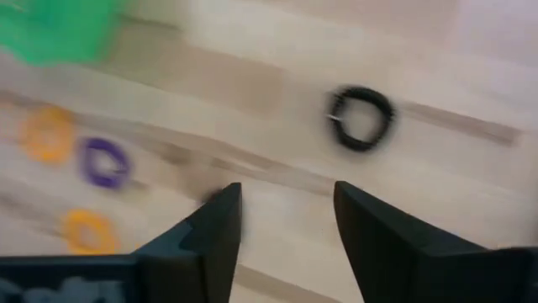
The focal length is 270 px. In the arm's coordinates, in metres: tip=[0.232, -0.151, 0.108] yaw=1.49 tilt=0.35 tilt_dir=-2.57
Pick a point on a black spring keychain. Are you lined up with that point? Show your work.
Black spring keychain: pixel (365, 95)
Going straight down, the gripper lands at: (311, 160)
Gap right in the image ≈ 0.041 m
Gap up in the image ≈ 0.052 m
Image right, in the arm's axes = (cos(yaw), sin(yaw)) = (cos(1.49), sin(1.49)) = (0.081, 0.997)
Image up, in the arm's axes = (-sin(yaw), cos(yaw)) = (-0.997, 0.081)
Move = gap right × image right + gap up × image up = 0.041 × (0.081, 0.997) + 0.052 × (-0.997, 0.081) = (-0.049, 0.045) m
Goal = tip + move = (0.232, -0.151) + (-0.049, 0.045) = (0.183, -0.106) m
Length of the move = √((-0.049)² + 0.045²) = 0.067 m
Lined up (within 0.02 m)? 0.067 ≥ 0.02, so no
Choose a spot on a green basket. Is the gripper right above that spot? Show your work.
Green basket: pixel (68, 29)
Going straight down, the gripper lands at: (311, 160)
Gap right in the image ≈ -0.182 m
Gap up in the image ≈ 0.100 m
Image right, in the arm's axes = (cos(yaw), sin(yaw)) = (cos(1.49), sin(1.49)) = (0.081, 0.997)
Image up, in the arm's axes = (-sin(yaw), cos(yaw)) = (-0.997, 0.081)
Move = gap right × image right + gap up × image up = -0.182 × (0.081, 0.997) + 0.100 × (-0.997, 0.081) = (-0.114, -0.173) m
Goal = tip + move = (0.232, -0.151) + (-0.114, -0.173) = (0.118, -0.324) m
Length of the move = √((-0.114)² + (-0.173)²) = 0.207 m
Lined up (within 0.02 m)? 0.207 ≥ 0.02, so no
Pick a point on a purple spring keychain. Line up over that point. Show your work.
Purple spring keychain: pixel (96, 146)
Going straight down, the gripper lands at: (311, 160)
Gap right in the image ≈ -0.204 m
Gap up in the image ≈ 0.008 m
Image right, in the arm's axes = (cos(yaw), sin(yaw)) = (cos(1.49), sin(1.49)) = (0.081, 0.997)
Image up, in the arm's axes = (-sin(yaw), cos(yaw)) = (-0.997, 0.081)
Move = gap right × image right + gap up × image up = -0.204 × (0.081, 0.997) + 0.008 × (-0.997, 0.081) = (-0.025, -0.203) m
Goal = tip + move = (0.232, -0.151) + (-0.025, -0.203) = (0.207, -0.354) m
Length of the move = √((-0.025)² + (-0.203)²) = 0.205 m
Lined up before the move (within 0.02 m)? 0.205 ≥ 0.02, so no
